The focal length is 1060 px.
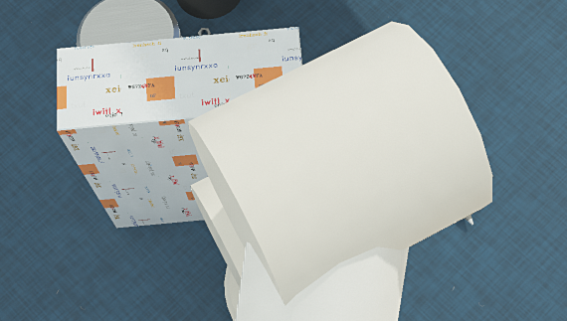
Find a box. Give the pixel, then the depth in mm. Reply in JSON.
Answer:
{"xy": [151, 109], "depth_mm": 673}

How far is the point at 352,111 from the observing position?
392mm

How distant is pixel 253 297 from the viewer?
0.41 meters

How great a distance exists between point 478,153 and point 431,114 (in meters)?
0.02

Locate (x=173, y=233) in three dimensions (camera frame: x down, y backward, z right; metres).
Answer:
(0.058, -0.845, -0.087)

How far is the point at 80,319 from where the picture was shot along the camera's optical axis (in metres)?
0.82

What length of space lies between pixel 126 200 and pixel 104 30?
0.536 ft

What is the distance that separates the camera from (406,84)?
39.5 centimetres

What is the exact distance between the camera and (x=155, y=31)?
87.5cm

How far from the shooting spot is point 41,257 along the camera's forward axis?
2.765ft

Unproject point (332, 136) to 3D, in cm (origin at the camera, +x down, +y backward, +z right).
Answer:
(-0.9, -38.8, 1.8)

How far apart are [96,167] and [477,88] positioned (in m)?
0.33

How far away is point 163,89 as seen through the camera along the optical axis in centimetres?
67.8

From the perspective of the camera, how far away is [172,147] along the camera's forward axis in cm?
71.0
